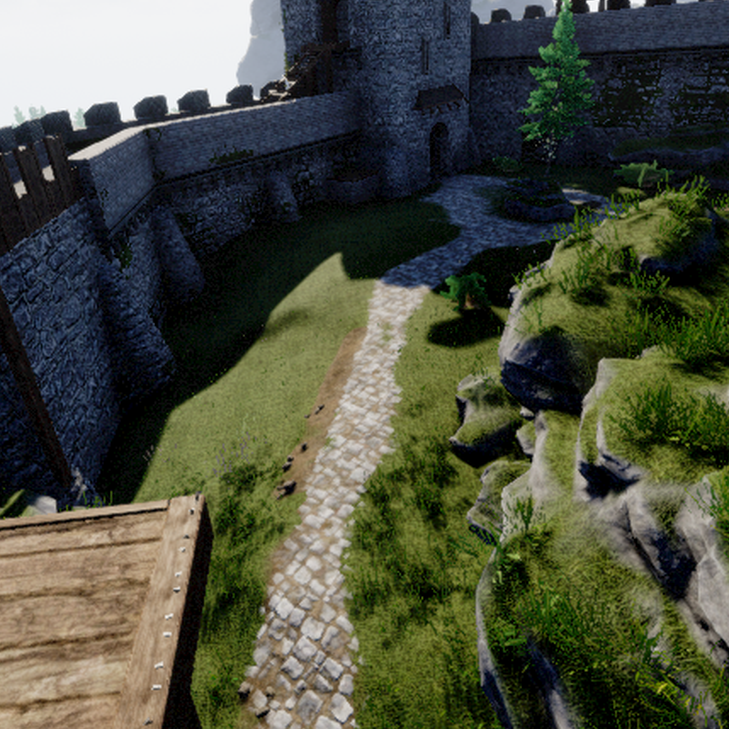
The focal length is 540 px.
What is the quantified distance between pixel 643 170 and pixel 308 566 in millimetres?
32284

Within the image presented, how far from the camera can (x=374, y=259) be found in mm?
25958

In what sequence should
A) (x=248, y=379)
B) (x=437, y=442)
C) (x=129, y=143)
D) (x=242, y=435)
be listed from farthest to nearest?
(x=129, y=143) → (x=248, y=379) → (x=242, y=435) → (x=437, y=442)

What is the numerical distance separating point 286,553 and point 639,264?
9079mm

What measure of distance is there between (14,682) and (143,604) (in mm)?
893

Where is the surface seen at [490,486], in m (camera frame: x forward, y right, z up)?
(10.51, 2.30, -2.21)

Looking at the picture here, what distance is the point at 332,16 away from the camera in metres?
34.7

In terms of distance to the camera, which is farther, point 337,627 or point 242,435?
point 242,435

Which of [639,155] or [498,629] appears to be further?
[639,155]

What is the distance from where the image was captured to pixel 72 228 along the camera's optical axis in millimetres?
17035

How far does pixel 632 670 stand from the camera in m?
5.79

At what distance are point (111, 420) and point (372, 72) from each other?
27528mm

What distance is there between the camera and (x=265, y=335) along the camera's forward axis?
23060mm

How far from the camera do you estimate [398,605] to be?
34.1 ft

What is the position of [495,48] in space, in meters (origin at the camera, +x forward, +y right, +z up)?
(41.53, 10.38, 25.27)

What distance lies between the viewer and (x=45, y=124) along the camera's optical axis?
24507mm

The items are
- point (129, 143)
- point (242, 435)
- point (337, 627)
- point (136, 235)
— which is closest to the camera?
point (337, 627)

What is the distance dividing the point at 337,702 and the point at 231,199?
2664 cm

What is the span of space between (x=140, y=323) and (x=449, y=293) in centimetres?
1215

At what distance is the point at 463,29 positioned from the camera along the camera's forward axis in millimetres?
37405

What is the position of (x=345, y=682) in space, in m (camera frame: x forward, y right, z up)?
(9.59, -0.35, -5.19)

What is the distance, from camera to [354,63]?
113 ft

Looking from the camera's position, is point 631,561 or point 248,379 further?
point 248,379
